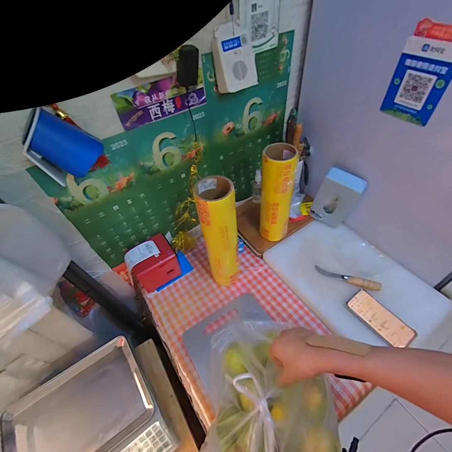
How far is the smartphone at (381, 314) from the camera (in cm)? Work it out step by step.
Opposite edges: (351, 297), (409, 344)
Real size across the line of sight ≈ 19.7 cm
Apparent size = √((409 − 351)² + (344 − 297)²) = 75 px
Focal length ≈ 250 px
Depth = focal length × real size ÷ apparent size = 250 × 19.7 ÷ 75 = 65.7 cm
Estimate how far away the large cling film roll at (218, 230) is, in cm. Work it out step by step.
Opposite edges: (210, 175), (232, 282)
Real size across the line of sight ≈ 30.0 cm
Apparent size = √((232 − 210)² + (282 − 175)²) = 109 px
Depth = focal length × real size ÷ apparent size = 250 × 30.0 ÷ 109 = 68.8 cm
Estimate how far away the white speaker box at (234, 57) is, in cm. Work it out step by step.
Opposite edges: (228, 22), (239, 91)
Real size across the line of sight ≈ 16.7 cm
Apparent size = √((239 − 228)² + (91 − 22)²) = 70 px
Depth = focal length × real size ÷ apparent size = 250 × 16.7 ÷ 70 = 59.6 cm
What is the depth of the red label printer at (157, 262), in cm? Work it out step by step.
Opposite edges: (132, 277), (174, 252)
Real size across the line of sight ≈ 16.0 cm
Apparent size = √((174 − 132)² + (277 − 252)²) = 49 px
Depth = focal length × real size ÷ apparent size = 250 × 16.0 ÷ 49 = 81.6 cm
